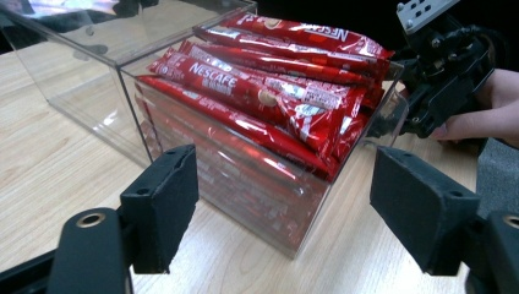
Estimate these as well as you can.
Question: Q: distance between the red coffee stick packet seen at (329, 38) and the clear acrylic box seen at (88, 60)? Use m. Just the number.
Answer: 0.17

